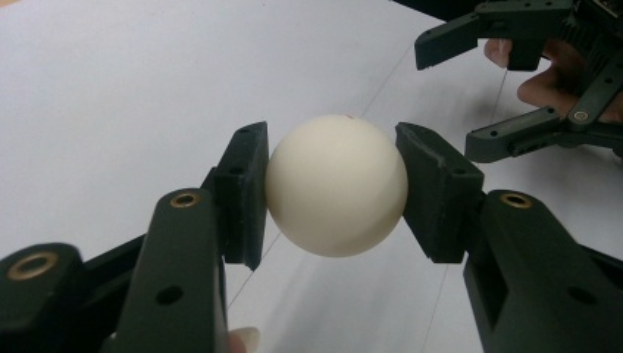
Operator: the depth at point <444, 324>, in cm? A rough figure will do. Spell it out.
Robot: Seventeen centimetres.
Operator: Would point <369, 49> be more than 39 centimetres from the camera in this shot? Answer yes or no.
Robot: No.
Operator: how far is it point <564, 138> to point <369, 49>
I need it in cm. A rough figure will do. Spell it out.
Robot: Nineteen centimetres.
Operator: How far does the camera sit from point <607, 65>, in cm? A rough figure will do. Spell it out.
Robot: Sixteen centimetres.
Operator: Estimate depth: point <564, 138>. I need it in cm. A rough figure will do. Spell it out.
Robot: Sixteen centimetres.
